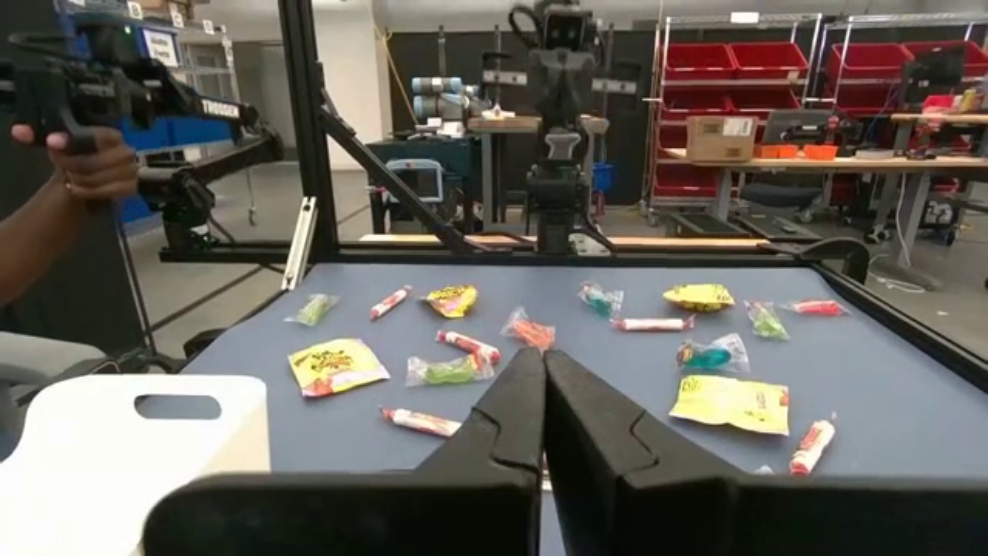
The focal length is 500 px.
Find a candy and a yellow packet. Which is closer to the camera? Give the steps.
Candy: at (395, 298), depth ~ 61.5 cm
Yellow packet: at (718, 400), depth ~ 40.0 cm
Compare the depths: 40.0 < 61.5
Closer to the camera: yellow packet
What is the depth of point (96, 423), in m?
0.302
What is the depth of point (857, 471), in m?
0.333
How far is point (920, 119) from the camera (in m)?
3.129
